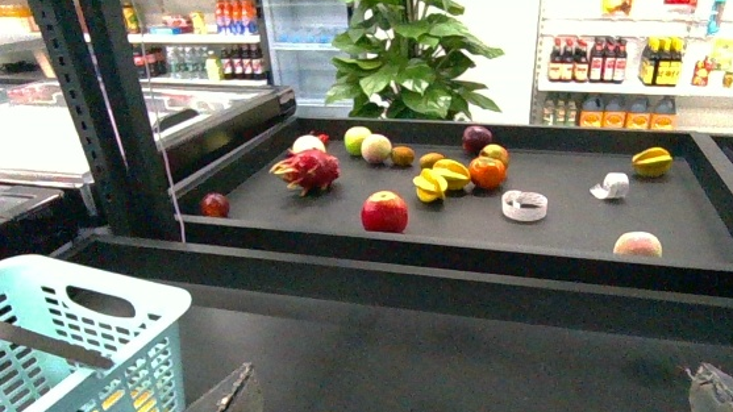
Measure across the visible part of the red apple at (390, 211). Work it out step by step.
True size ≈ 9.3 cm
Edges: (361, 211), (407, 211)
Size in pixels = 407 - 361 = 46 px
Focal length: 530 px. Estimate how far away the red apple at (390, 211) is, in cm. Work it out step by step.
Depth = focal length × true size / size in pixels = 530 × 9.3 / 46 = 107.2 cm
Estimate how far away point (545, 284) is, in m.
0.788
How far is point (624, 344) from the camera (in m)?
0.762
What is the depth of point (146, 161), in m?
0.913
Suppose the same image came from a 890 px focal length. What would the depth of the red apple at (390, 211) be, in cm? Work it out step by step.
Depth = focal length × true size / size in pixels = 890 × 9.3 / 46 = 179.9 cm
